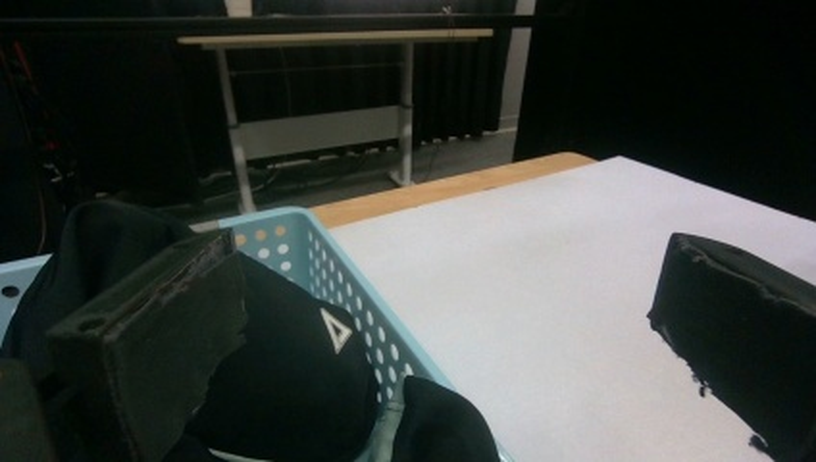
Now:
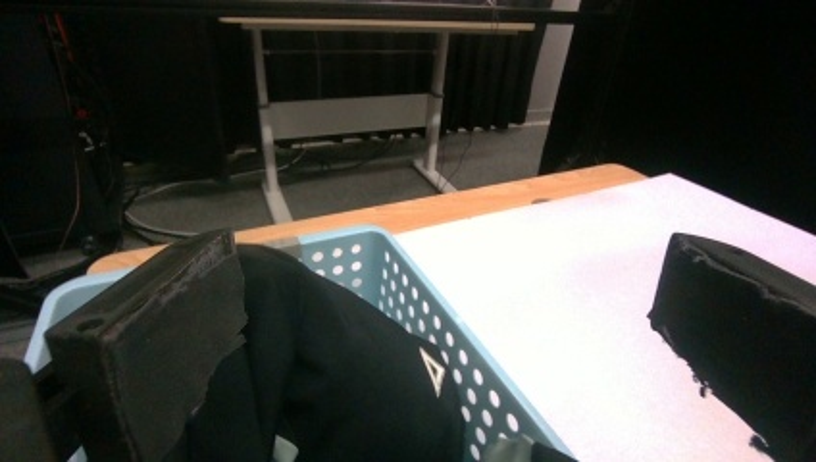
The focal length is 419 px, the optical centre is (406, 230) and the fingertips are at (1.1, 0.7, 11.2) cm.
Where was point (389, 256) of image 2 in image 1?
[312, 236]
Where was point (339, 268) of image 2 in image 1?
[265, 251]
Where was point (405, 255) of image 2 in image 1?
[323, 231]
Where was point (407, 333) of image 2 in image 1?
[312, 298]
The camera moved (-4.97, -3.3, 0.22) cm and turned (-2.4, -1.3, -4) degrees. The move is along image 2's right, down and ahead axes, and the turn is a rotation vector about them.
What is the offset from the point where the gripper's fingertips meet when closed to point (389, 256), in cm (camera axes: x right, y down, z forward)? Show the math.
Same point in image 1: (312, 236)
Lens distortion: small
Without the rotation = (312, 236) rotated by (2.4, 1.3, 4) degrees = (322, 212)
Shift in x = 322 − 389 = -67 px
Pixels from centre = 322 − 406 = -84 px
Depth = (focal length × move right − pixels from centre × move ahead) ÷ shift = (419 × (-4.97) − (-84) × 0.22) ÷ (-67) = (-2082.43 − (-18.48)) ÷ (-67) = -2063.95 ÷ (-67) = 30.8 cm
Right of the camera = (x − centre x) × depth ÷ focal length = (389 − 406) × 30.8 ÷ 419 = -1.2 cm
Down from the camera = (y − centre y) × depth ÷ focal length = (256 − 230) × 30.8 ÷ 419 = 1.9 cm
From the fingertips = (right, down, depth) − fingertips = (-1.2, 1.9, 30.8) − (1.1, 0.7, 11.2) = (-2.3, 1.2, 19.6) cm
Would closing now pinch that exact spot? no
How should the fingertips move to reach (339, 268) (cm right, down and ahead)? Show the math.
Same point in image 1: (265, 251)
Lens distortion: small
Without the rotation = (265, 251) rotated by (2.4, 1.3, 4) degrees = (275, 224)
Shift in x = 275 − 339 = -64 px
Pixels from centre = 275 − 406 = -131 px
Depth = (focal length × move right − pixels from centre × move ahead) ÷ shift = (419 × (-4.97) − (-131) × 0.22) ÷ (-64) = (-2082.43 − (-28.82)) ÷ (-64) = -2053.61 ÷ (-64) = 32.1 cm
Right of the camera = (x − centre x) × depth ÷ focal length = (339 − 406) × 32.1 ÷ 419 = -5.1 cm
Down from the camera = (y − centre y) × depth ÷ focal length = (268 − 230) × 32.1 ÷ 419 = 2.9 cm
From the fingertips = (right, down, depth) − fingertips = (-5.1, 2.9, 32.1) − (1.1, 0.7, 11.2) = (-6.2, 2.2, 20.9) cm
Would closing now pinch that exact spot? no
